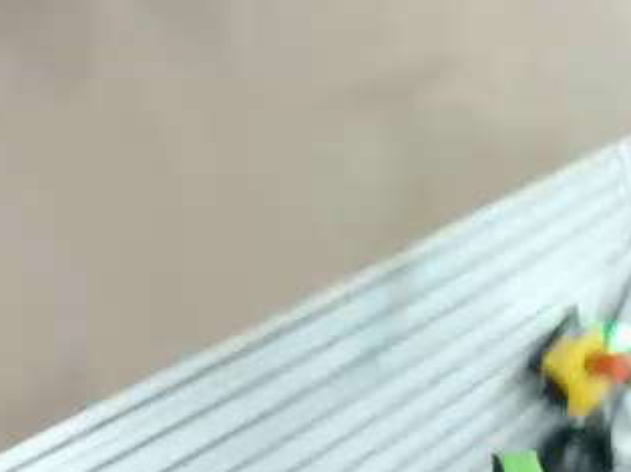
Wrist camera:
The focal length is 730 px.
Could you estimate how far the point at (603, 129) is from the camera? 0.699 meters.
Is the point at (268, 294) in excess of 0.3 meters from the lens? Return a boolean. True
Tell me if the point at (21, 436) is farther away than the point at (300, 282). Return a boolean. False
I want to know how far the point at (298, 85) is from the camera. 0.502 meters.
